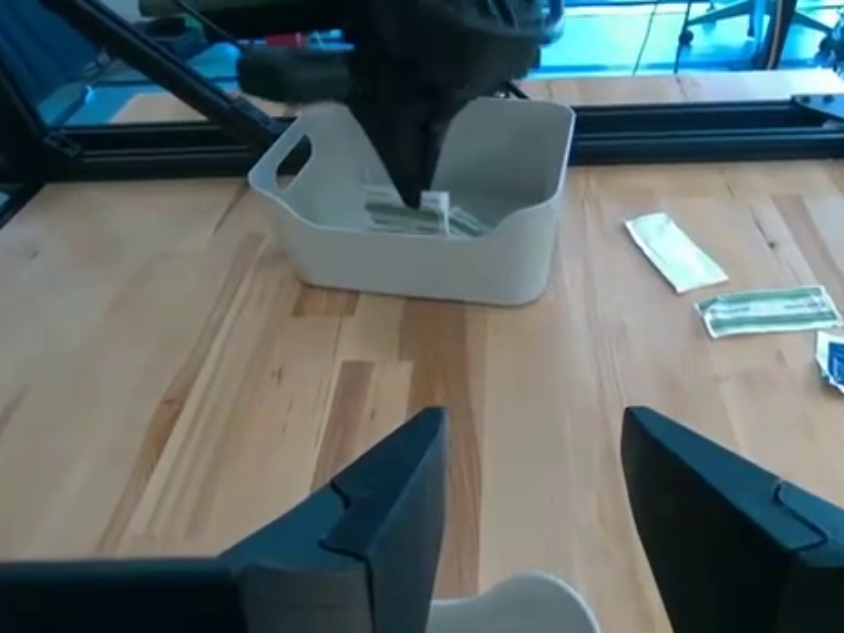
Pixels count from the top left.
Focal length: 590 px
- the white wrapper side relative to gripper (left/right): right
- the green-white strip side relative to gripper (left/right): right
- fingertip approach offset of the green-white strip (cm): 26.4
